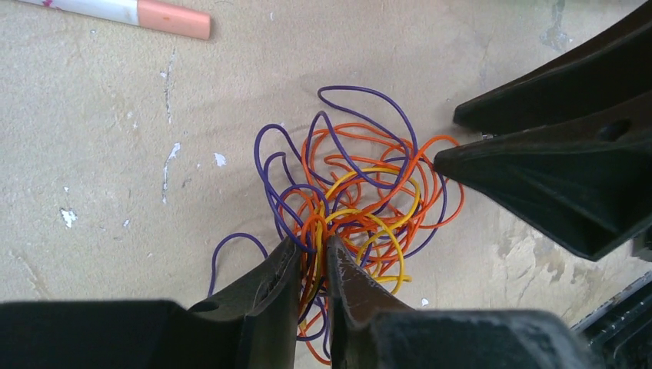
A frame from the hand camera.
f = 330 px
which is nearer, the spot at (19,297) or the spot at (287,310) -> The spot at (287,310), by the look of it.
Can you tell if the spot at (135,121) is more than 0.066 m away from the camera? -> Yep.
Which would the camera see as farther away: the spot at (70,288) or the spot at (447,41)? -> It's the spot at (447,41).
For this image, is the spot at (617,88) less than 0.2 m away from the camera? -> Yep.
Distance, the spot at (287,310) to the spot at (617,88)? -> 0.157 m or so.
I want to know how far the spot at (135,121) is from the spot at (19,297). -> Straight line: 0.092 m.
How far away does the spot at (138,183) sit from the point where this was shot? -> The depth is 0.158 m.
